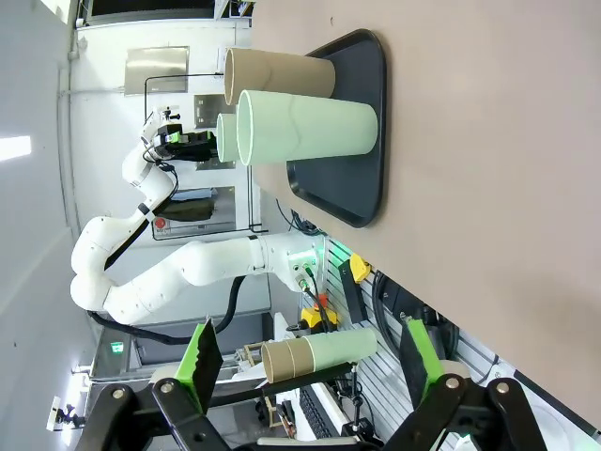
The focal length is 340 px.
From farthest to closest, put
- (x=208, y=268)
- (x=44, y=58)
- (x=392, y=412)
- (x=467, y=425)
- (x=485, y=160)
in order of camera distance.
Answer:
(x=44, y=58)
(x=208, y=268)
(x=392, y=412)
(x=485, y=160)
(x=467, y=425)

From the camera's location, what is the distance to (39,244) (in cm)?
253.1

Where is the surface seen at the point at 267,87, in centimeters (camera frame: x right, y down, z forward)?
(-5.3, -20.6, 44.6)

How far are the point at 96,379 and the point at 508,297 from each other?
3946 millimetres

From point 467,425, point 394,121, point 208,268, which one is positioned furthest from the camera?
point 208,268

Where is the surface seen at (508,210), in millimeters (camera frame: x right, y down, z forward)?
(163, -19, 239)

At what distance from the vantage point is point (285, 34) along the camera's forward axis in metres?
0.67

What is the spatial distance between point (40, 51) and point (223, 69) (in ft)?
7.21

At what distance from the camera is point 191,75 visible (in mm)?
3634

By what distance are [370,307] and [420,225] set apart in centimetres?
43.6

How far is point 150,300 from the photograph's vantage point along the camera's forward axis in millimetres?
835

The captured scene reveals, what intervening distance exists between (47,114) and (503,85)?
3871 millimetres

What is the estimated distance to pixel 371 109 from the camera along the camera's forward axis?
1.302 feet

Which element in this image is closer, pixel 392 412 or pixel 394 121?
pixel 394 121

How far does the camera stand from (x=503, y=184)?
0.24 metres

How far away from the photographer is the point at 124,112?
3475 millimetres

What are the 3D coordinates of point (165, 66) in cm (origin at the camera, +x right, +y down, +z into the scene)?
(-166.4, -201.3, 349.6)

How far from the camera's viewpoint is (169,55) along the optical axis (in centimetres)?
347.8

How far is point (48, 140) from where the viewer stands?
2725 millimetres

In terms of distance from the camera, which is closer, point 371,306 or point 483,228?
point 483,228

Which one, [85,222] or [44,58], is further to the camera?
[85,222]

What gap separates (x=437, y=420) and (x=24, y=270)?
321.5cm

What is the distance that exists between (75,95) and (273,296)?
3.64 m
